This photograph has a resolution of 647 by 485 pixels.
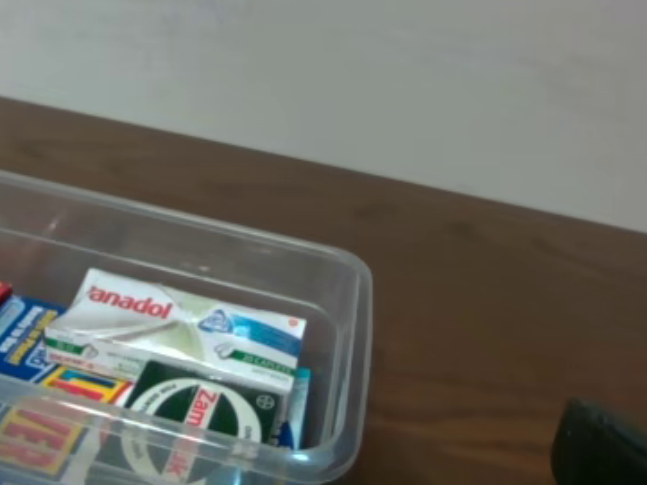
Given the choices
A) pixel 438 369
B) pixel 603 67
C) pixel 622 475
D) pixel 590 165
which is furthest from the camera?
pixel 590 165

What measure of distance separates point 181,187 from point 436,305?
0.807 feet

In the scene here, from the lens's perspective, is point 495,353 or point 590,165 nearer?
point 495,353

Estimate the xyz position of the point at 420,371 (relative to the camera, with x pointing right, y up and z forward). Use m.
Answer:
(0.060, -0.081, 0.377)

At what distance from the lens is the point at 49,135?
560mm

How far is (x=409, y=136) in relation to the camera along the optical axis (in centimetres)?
60.1

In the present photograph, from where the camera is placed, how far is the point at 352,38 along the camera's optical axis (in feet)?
1.822

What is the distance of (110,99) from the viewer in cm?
61.2

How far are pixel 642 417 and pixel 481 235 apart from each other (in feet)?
0.704

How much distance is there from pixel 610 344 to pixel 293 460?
33.8 cm

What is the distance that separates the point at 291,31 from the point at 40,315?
0.374m

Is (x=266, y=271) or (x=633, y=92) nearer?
(x=266, y=271)

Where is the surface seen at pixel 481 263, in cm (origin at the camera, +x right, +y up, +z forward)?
(13.2, -1.8, 50.8)

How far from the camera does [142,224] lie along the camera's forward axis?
29.6 centimetres

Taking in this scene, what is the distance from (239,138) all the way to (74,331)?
376 mm

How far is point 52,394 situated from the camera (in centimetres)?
18.8

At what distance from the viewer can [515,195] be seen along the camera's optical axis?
625 millimetres

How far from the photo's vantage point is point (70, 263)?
1.025 ft

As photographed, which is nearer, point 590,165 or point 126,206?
point 126,206

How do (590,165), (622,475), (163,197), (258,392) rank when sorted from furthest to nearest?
(590,165) > (163,197) > (258,392) > (622,475)

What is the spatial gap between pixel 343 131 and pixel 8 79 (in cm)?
38.2

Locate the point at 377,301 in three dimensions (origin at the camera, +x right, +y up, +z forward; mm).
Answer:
(38, -43, 431)

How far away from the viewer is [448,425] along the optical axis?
1.119 feet
